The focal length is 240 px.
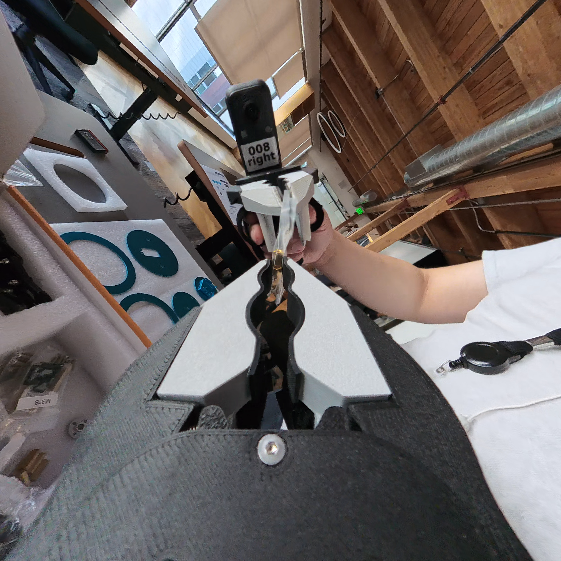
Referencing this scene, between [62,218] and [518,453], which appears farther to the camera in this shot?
[62,218]

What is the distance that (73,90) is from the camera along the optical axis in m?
1.76

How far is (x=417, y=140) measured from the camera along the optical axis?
4393 mm

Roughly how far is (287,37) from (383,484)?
6625 mm

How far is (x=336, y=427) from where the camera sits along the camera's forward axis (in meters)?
0.06

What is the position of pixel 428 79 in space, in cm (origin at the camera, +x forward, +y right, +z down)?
(318.5, 192.8, -263.6)

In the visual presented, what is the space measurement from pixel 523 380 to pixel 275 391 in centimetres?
38.5

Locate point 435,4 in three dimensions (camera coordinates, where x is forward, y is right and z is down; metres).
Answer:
(2.846, 1.800, -3.219)

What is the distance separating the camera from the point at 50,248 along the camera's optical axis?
26.6 centimetres

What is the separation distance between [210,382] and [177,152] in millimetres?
3830

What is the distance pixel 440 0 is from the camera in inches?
108.78

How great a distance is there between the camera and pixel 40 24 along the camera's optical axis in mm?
1273

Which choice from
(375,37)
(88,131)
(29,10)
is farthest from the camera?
(375,37)

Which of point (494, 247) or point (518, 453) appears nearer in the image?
point (518, 453)

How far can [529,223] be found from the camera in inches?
130.46

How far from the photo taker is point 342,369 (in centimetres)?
7.1

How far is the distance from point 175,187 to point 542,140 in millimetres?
3252
